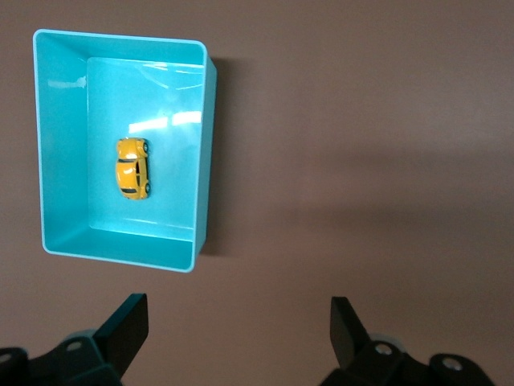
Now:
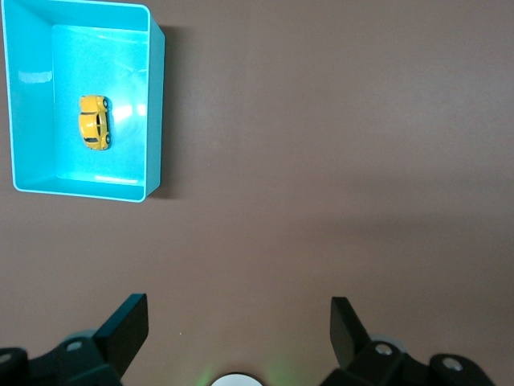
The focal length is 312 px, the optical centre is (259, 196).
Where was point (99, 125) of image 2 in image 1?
[138, 173]
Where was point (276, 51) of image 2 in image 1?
[350, 88]
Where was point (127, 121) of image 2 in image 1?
[170, 167]
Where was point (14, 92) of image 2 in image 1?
[46, 142]
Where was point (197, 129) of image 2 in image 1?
[251, 177]
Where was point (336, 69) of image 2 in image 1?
[423, 110]
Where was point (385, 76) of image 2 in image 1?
[486, 119]
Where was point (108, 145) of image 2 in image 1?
[148, 195]
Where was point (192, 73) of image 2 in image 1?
[247, 113]
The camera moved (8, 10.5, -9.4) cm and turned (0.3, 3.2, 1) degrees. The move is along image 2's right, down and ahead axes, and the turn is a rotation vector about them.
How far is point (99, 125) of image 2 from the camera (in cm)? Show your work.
Match in image 1: (138, 173)
Lens distortion: small
Corrected for the turn = (138, 173) rotated by (-0.3, -3.2, -1) degrees = (117, 176)
Shift in y = 176 - 125 = 51 px
Pixels from centre = 176 - 196 = -20 px
Depth = (focal length × move down - pixels from centre × move ahead) / shift = (312 × 10.5 - (-20) × (-9.4)) / 51 = (3276 - 188) / 51 = 3088 / 51 = 60.5 cm
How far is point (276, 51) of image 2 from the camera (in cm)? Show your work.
Match in image 1: (350, 88)
Lens distortion: small
Corrected for the turn = (350, 88) rotated by (-0.3, -3.2, -1) degrees = (329, 90)
Shift in x = 329 - 276 = 53 px
Pixels from centre = 329 - 259 = 70 px
Depth = (focal length × move right - pixels from centre × move ahead) / shift = (312 × 8 - 70 × (-9.4)) / 53 = (2496 - (-658)) / 53 = 3154 / 53 = 59.5 cm
